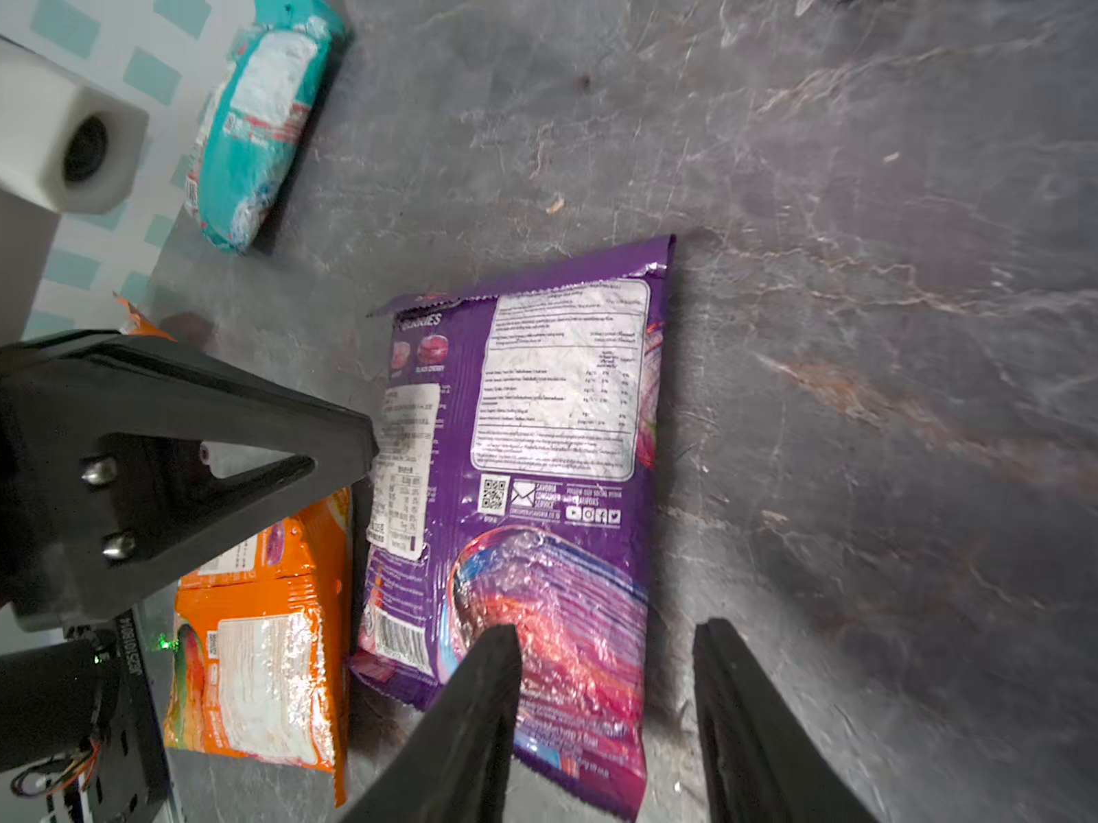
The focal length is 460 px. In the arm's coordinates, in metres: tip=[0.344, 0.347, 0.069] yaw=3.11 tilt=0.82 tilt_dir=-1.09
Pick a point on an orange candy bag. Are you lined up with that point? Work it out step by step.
Orange candy bag: pixel (262, 618)
Going straight down, the gripper lands at: (693, 612)
Error right in the picture: about -0.195 m
Error up in the picture: about -0.017 m
Picture right, in the arm's axes = (cos(yaw), sin(yaw)) = (cos(3.11), sin(3.11)) = (-1.000, 0.032)
Picture up, in the arm's axes = (-sin(yaw), cos(yaw)) = (-0.032, -1.000)
Move = error right * picture right + error up * picture up = -0.195 * (-1.000, 0.032) + (-0.017) * (-0.032, -1.000) = (0.196, 0.011) m
Goal = tip + move = (0.344, 0.347) + (0.196, 0.011) = (0.540, 0.358) m
Length of the move = sqrt(0.196^2 + 0.011^2) = 0.196 m
Lined up (within 0.02 m)? 0.196 >= 0.02, so no
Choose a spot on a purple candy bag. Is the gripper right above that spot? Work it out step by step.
Purple candy bag: pixel (514, 464)
Going straight down, the gripper lands at: (693, 612)
Error right in the picture: about -0.051 m
Error up in the picture: about 0.042 m
Picture right, in the arm's axes = (cos(yaw), sin(yaw)) = (cos(3.11), sin(3.11)) = (-1.000, 0.032)
Picture up, in the arm's axes = (-sin(yaw), cos(yaw)) = (-0.032, -1.000)
Move = error right * picture right + error up * picture up = -0.051 * (-1.000, 0.032) + 0.042 * (-0.032, -1.000) = (0.050, -0.044) m
Goal = tip + move = (0.344, 0.347) + (0.050, -0.044) = (0.394, 0.303) m
Length of the move = sqrt(0.050^2 + (-0.044)^2) = 0.067 m
Lined up (within 0.02 m)? 0.067 >= 0.02, so no
